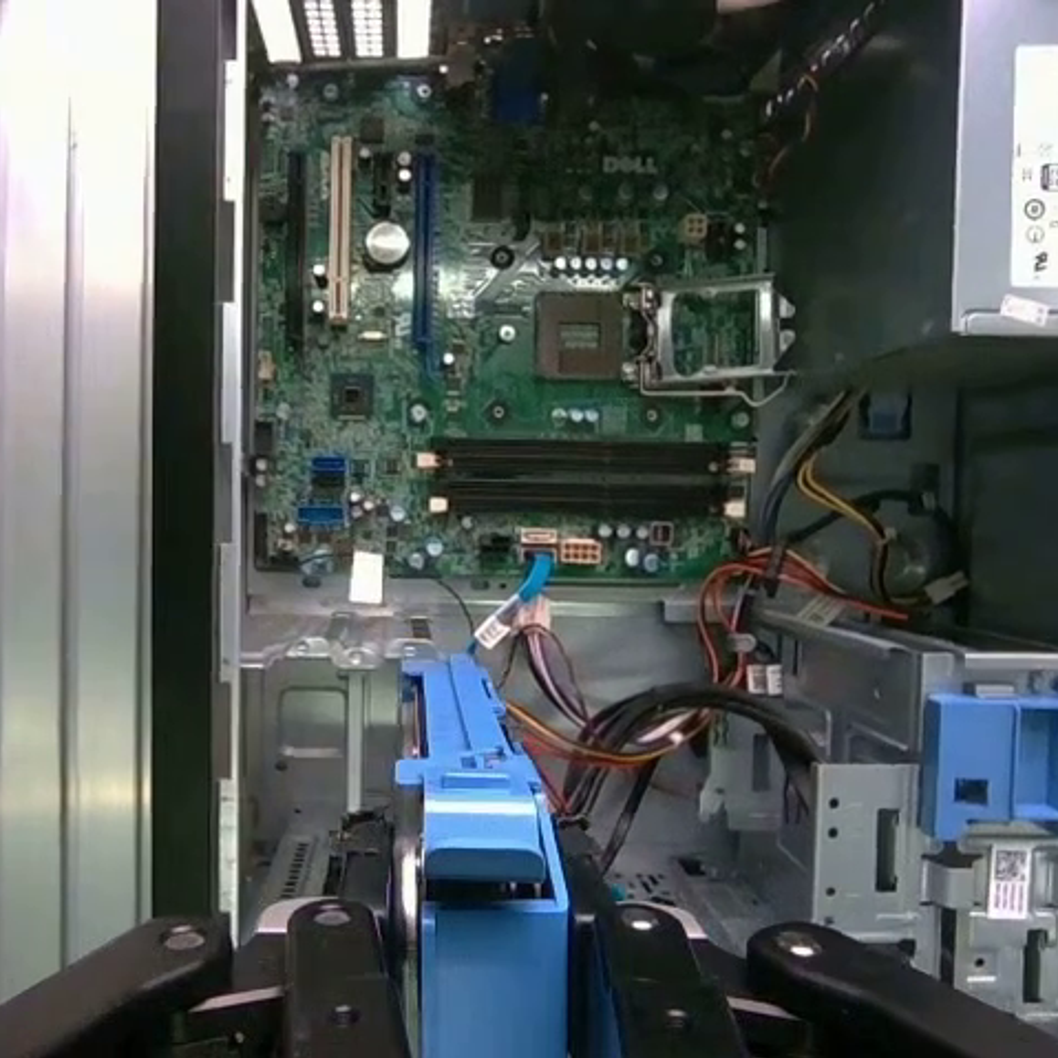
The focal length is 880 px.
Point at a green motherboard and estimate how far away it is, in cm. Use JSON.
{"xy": [460, 252], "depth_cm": 42.1}
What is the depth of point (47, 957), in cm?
45.1
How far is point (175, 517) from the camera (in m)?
0.271
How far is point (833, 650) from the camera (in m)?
0.343
